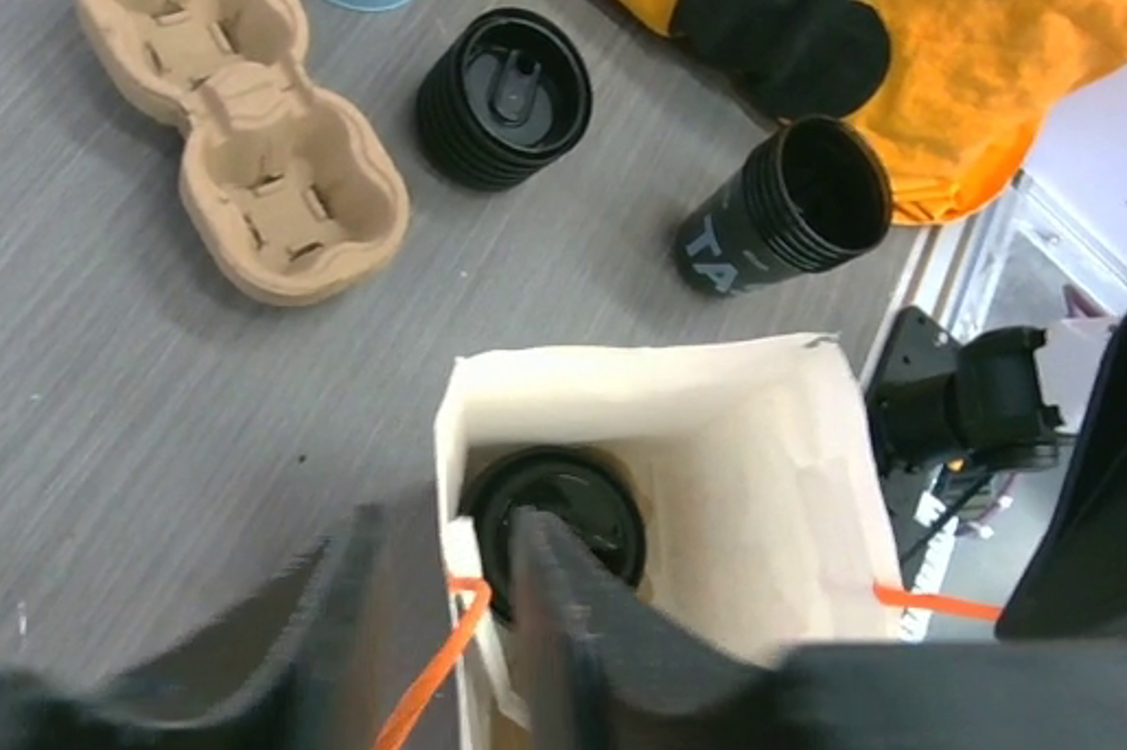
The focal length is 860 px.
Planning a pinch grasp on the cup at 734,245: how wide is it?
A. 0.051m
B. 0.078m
B. 0.078m
